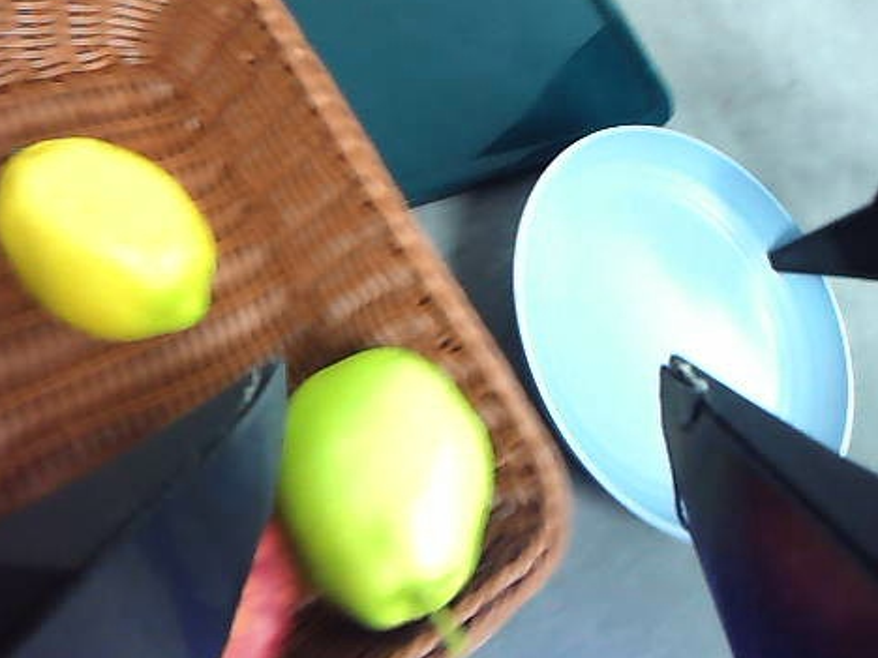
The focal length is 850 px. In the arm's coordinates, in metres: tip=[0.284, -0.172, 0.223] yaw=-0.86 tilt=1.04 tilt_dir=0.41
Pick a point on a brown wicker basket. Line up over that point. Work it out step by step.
Brown wicker basket: pixel (85, 6)
Where the gripper would land: (195, 618)
Offset right in the picture: about -0.090 m
Offset up in the picture: about 0.211 m
Picture right, in the arm's axes = (cos(yaw), sin(yaw)) = (cos(-0.86), sin(-0.86)) = (0.652, -0.758)
Picture up, in the arm's axes = (-sin(yaw), cos(yaw)) = (0.758, 0.652)
Move = offset right * picture right + offset up * picture up = -0.090 * (0.652, -0.758) + 0.211 * (0.758, 0.652) = (0.101, 0.206) m
New position = tip + move = (0.284, -0.172) + (0.101, 0.206) = (0.385, 0.034) m
Length of the move = sqrt(0.101^2 + 0.206^2) = 0.229 m
Lined up before moving (within 0.02 m)? 0.229 >= 0.02, so no
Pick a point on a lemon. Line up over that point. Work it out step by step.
Lemon: pixel (100, 237)
Where the gripper would land: (195, 618)
Offset right in the picture: about -0.060 m
Offset up in the picture: about 0.096 m
Picture right, in the arm's axes = (cos(yaw), sin(yaw)) = (cos(-0.86), sin(-0.86)) = (0.652, -0.758)
Picture up, in the arm's axes = (-sin(yaw), cos(yaw)) = (0.758, 0.652)
Move = offset right * picture right + offset up * picture up = -0.060 * (0.652, -0.758) + 0.096 * (0.758, 0.652) = (0.034, 0.108) m
New position = tip + move = (0.284, -0.172) + (0.034, 0.108) = (0.318, -0.064) m
Length of the move = sqrt(0.034^2 + 0.108^2) = 0.113 m
Lined up before moving (within 0.02 m)? 0.113 >= 0.02, so no
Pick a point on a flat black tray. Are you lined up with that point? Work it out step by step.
Flat black tray: pixel (424, 45)
Where the gripper would land: (195, 618)
Offset right in the picture: about 0.066 m
Offset up in the picture: about 0.288 m
Picture right, in the arm's axes = (cos(yaw), sin(yaw)) = (cos(-0.86), sin(-0.86)) = (0.652, -0.758)
Picture up, in the arm's axes = (-sin(yaw), cos(yaw)) = (0.758, 0.652)
Move = offset right * picture right + offset up * picture up = 0.066 * (0.652, -0.758) + 0.288 * (0.758, 0.652) = (0.261, 0.138) m
New position = tip + move = (0.284, -0.172) + (0.261, 0.138) = (0.545, -0.034) m
Length of the move = sqrt(0.261^2 + 0.138^2) = 0.295 m
Lined up (within 0.02 m)? 0.295 >= 0.02, so no
